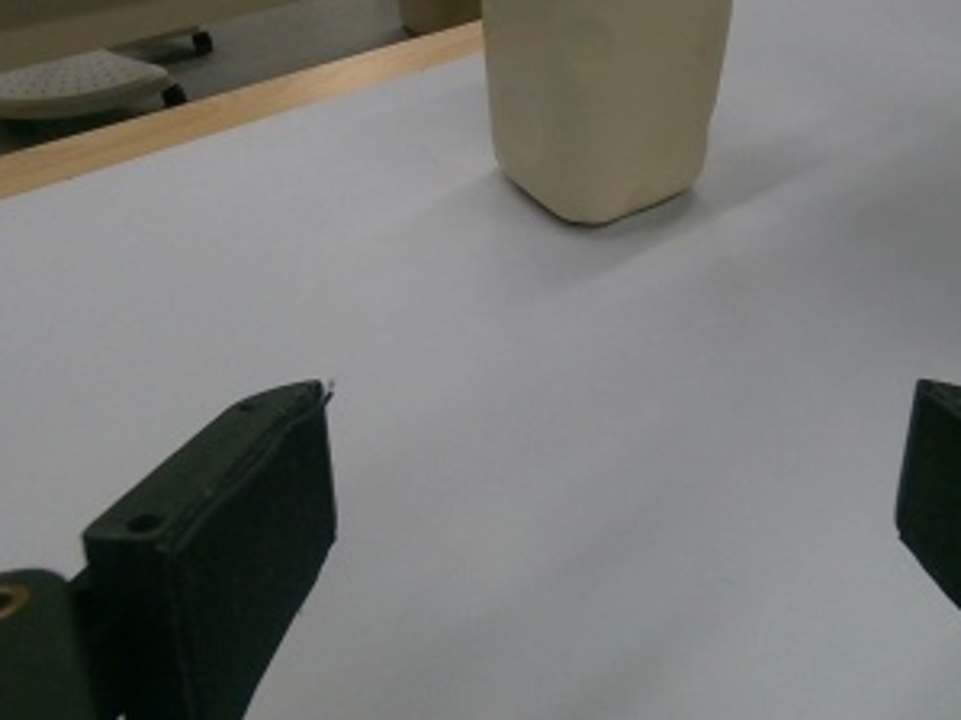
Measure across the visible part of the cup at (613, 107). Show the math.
Physical size ≈ 9.4 cm
Edges: (490, 107), (711, 107)
Size in the image = 711 - 490 = 221 px
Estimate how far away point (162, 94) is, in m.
1.65
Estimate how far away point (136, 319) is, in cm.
27.3
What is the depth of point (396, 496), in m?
0.21
